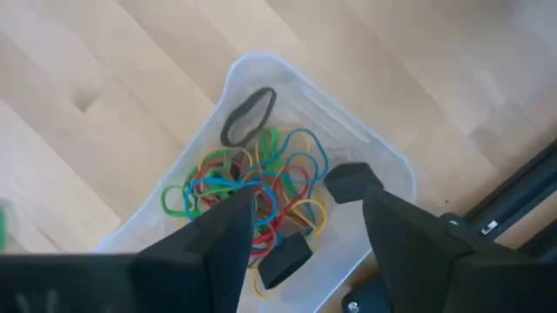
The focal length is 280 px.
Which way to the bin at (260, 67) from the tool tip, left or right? Left
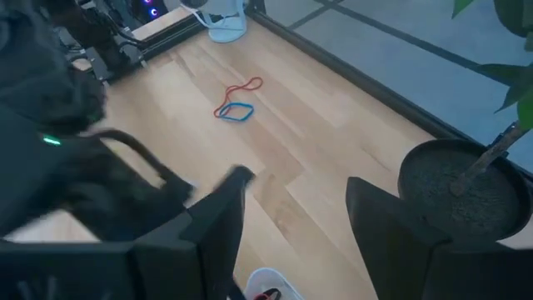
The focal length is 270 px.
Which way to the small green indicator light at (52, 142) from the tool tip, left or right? Left
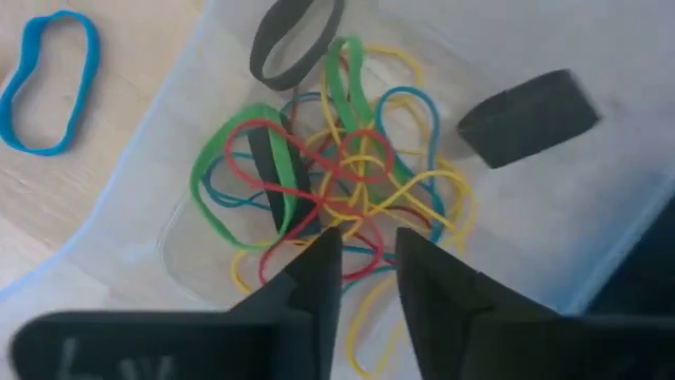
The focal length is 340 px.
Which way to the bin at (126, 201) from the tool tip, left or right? Left
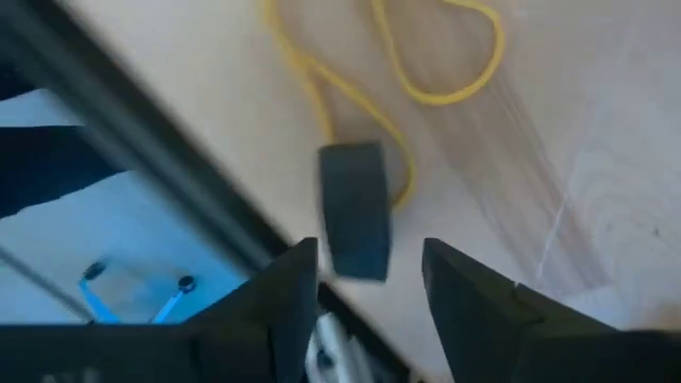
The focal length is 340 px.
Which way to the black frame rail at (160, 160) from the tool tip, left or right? Left
